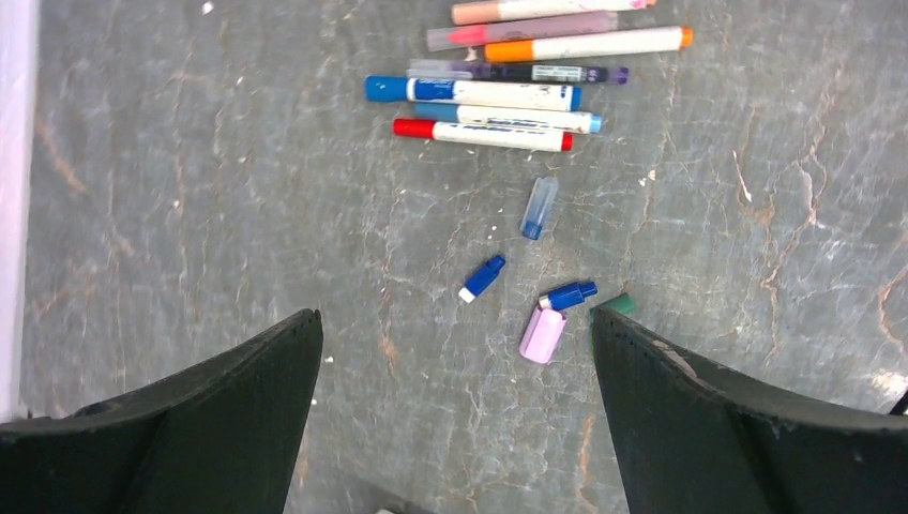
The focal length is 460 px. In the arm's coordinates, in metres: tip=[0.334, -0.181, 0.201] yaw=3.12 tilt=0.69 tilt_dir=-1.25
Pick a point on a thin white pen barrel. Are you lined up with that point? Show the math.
Thin white pen barrel: at (481, 134)
Spot straight below the gripper: (526, 224)
Gap right in the image: about -0.030 m
Gap up in the image: about 0.059 m
Image right, in the arm's axes = (cos(yaw), sin(yaw)) = (cos(3.12), sin(3.12)) = (-1.000, 0.022)
Image up, in the arm's axes = (-sin(yaw), cos(yaw)) = (-0.022, -1.000)
Move = gap right * image right + gap up * image up = -0.030 * (-1.000, 0.022) + 0.059 * (-0.022, -1.000) = (0.029, -0.060) m
Target = tip + move = (0.334, -0.181) + (0.029, -0.060) = (0.363, -0.241) m
Distance to move = sqrt(0.029^2 + (-0.060)^2) = 0.067 m
Lined up (within 0.02 m)? 0.067 >= 0.02, so no
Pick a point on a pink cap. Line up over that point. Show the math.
Pink cap: at (546, 321)
Spot straight below the gripper: (526, 224)
Gap right in the image: about 0.017 m
Gap up in the image: about -0.067 m
Image right, in the arm's axes = (cos(yaw), sin(yaw)) = (cos(3.12), sin(3.12)) = (-1.000, 0.022)
Image up, in the arm's axes = (-sin(yaw), cos(yaw)) = (-0.022, -1.000)
Move = gap right * image right + gap up * image up = 0.017 * (-1.000, 0.022) + (-0.067) * (-0.022, -1.000) = (-0.016, 0.067) m
Target = tip + move = (0.334, -0.181) + (-0.016, 0.067) = (0.318, -0.114) m
Distance to move = sqrt((-0.016)^2 + 0.067^2) = 0.069 m
Already lined up (within 0.02 m)? 0.069 >= 0.02, so no
